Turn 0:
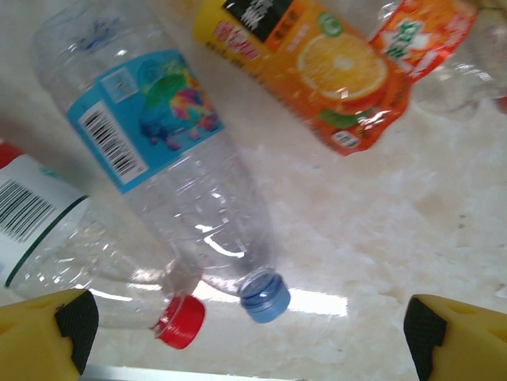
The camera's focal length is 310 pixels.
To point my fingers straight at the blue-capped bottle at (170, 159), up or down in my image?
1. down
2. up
2
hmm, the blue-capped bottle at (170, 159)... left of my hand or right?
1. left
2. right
1
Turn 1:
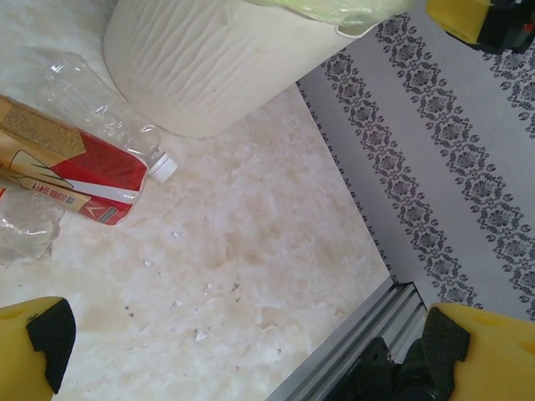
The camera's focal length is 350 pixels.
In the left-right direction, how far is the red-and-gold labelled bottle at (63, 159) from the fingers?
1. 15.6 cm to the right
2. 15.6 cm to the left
2
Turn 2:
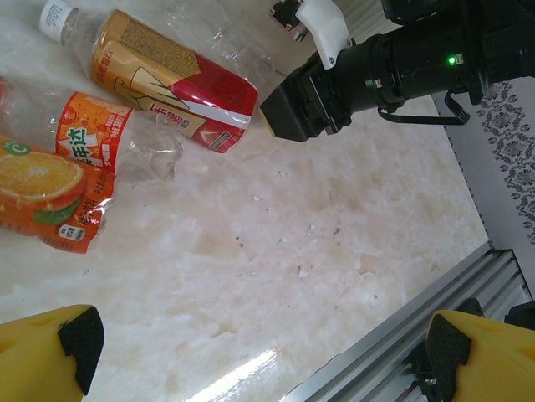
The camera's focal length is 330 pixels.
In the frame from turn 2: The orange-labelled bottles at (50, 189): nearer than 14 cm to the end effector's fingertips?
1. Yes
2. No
2
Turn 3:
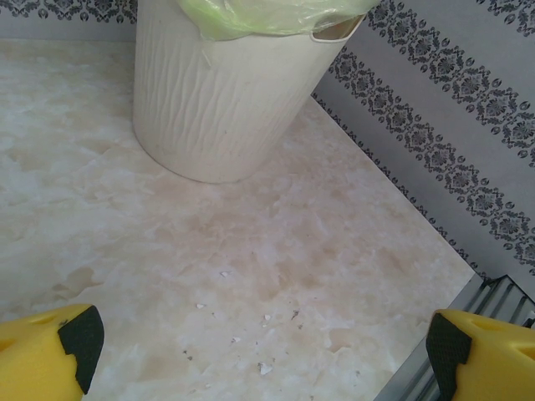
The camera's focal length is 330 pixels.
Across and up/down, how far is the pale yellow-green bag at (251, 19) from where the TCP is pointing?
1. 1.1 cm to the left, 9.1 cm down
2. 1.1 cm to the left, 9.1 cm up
2
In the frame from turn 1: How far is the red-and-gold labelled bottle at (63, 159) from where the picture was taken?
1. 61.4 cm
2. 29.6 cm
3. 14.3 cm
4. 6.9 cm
2
